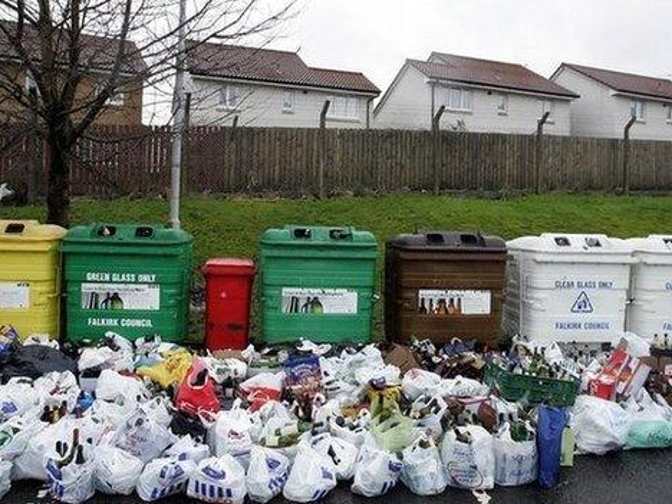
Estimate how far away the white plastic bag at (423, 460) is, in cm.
377.0
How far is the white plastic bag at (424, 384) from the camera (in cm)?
476.6
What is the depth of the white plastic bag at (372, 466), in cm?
371.1
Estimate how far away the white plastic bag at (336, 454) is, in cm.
383.4
